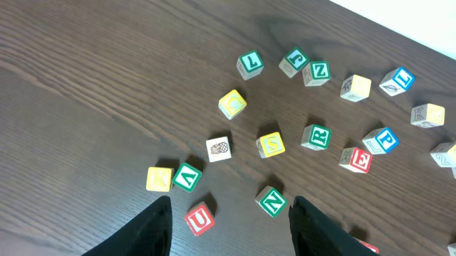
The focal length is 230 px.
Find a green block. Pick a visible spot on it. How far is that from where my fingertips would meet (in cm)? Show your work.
Where the fingertips would meet: at (227, 210), depth ≈ 9.5 cm
Green block: at (187, 176), depth ≈ 30.9 cm
Forward = object depth − fingertip depth = 30.9 − 9.5 = 21.4 cm
Right of the fingertips ≈ -5.5 cm
Down from the fingertips ≈ 3.1 cm
Total distance = √(forward² + right² + down²) = √(21.4² + (-5.5)² + 3.1²) = 22.3 cm
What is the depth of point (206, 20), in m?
0.383
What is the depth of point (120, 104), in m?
0.347
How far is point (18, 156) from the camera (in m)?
0.321
